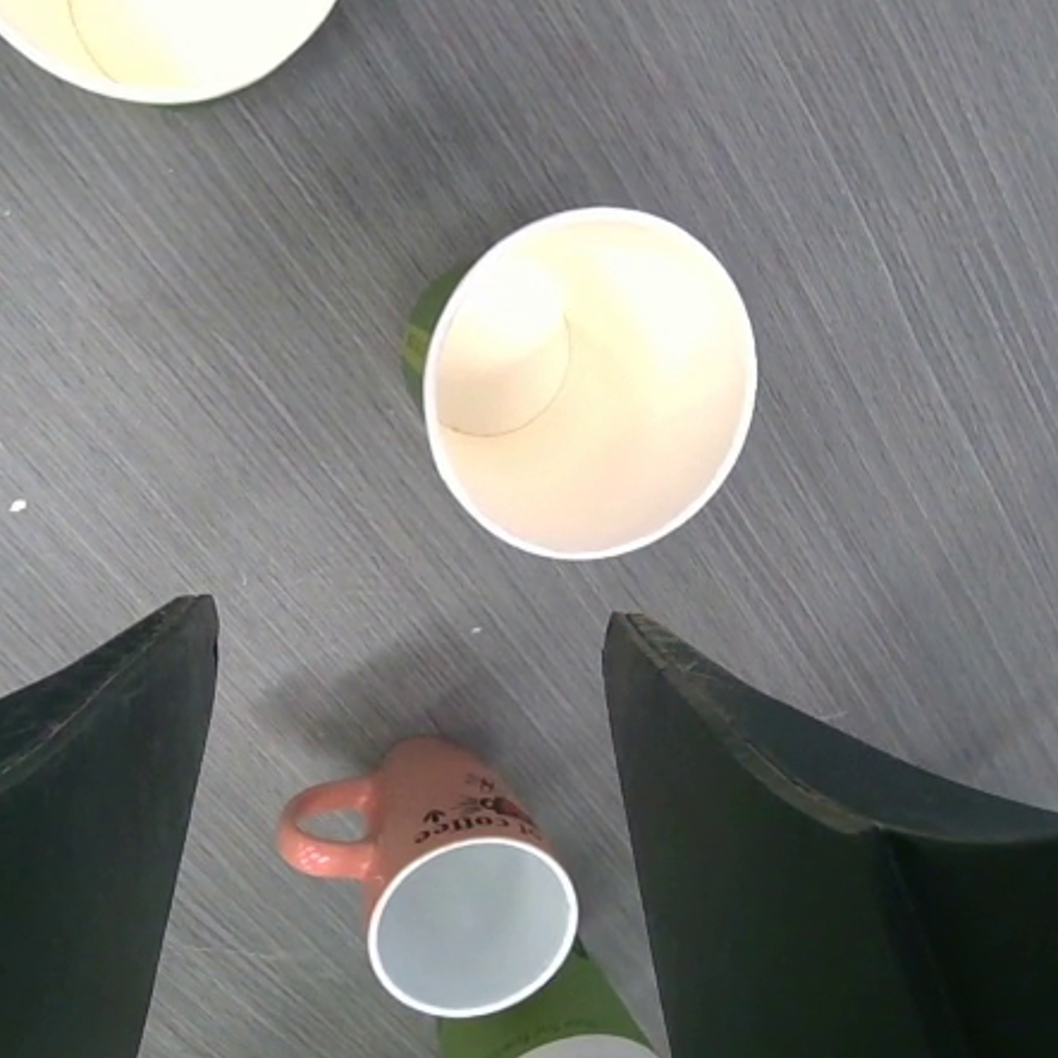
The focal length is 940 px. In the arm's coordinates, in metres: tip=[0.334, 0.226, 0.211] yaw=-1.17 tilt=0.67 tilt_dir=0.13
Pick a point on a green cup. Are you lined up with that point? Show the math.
Green cup: pixel (571, 1037)
Where the gripper would land, going straight down: (302, 446)
Offset right in the image ≈ 0.078 m
Offset up in the image ≈ -0.188 m
Image right, in the arm's axes = (cos(yaw), sin(yaw)) = (cos(-1.17), sin(-1.17)) = (0.390, -0.921)
Image up, in the arm's axes = (-sin(yaw), cos(yaw)) = (0.921, 0.390)
Move = offset right * image right + offset up * image up = 0.078 * (0.390, -0.921) + (-0.188) * (0.921, 0.390) = (-0.143, -0.145) m
Goal = tip + move = (0.334, 0.226) + (-0.143, -0.145) = (0.191, 0.081) m
Length of the move = sqrt((-0.143)^2 + (-0.145)^2) = 0.204 m
Lined up (within 0.02 m)? 0.204 >= 0.02, so no
